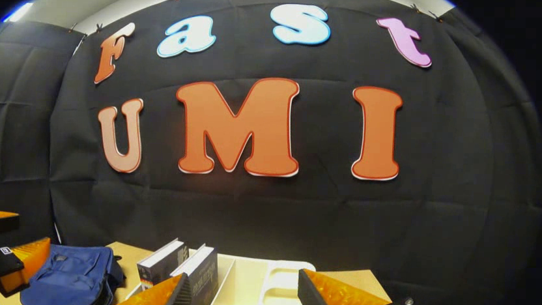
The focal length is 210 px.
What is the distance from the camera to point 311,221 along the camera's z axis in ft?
1.854

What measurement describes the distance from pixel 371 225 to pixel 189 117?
0.646m

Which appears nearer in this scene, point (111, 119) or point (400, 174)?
point (400, 174)

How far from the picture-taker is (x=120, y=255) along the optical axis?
0.574 meters

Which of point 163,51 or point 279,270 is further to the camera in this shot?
point 163,51

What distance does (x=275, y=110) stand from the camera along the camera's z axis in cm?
53.5

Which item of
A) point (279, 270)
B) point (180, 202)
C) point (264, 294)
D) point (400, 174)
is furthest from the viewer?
point (180, 202)

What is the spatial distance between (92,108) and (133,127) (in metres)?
0.317

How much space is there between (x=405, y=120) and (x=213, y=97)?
54.9 cm

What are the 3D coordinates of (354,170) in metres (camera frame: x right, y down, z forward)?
(0.226, 0.046, 0.532)

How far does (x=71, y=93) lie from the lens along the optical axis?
578 mm

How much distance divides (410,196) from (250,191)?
0.495 metres

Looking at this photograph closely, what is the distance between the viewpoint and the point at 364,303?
76mm

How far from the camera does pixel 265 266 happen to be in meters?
0.385

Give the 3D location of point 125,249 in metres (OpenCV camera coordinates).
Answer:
(-0.612, 0.450, 0.633)

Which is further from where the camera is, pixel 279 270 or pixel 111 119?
pixel 111 119

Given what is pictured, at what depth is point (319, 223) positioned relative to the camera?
562 millimetres

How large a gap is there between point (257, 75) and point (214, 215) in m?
0.486

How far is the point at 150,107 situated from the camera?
0.588m

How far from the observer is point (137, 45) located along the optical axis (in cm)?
59.8

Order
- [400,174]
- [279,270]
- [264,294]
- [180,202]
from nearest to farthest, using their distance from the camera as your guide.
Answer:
[264,294], [279,270], [400,174], [180,202]

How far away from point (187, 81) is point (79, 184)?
0.718 metres

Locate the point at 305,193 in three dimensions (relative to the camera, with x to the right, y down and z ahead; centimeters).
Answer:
(9.7, 12.5, 55.6)
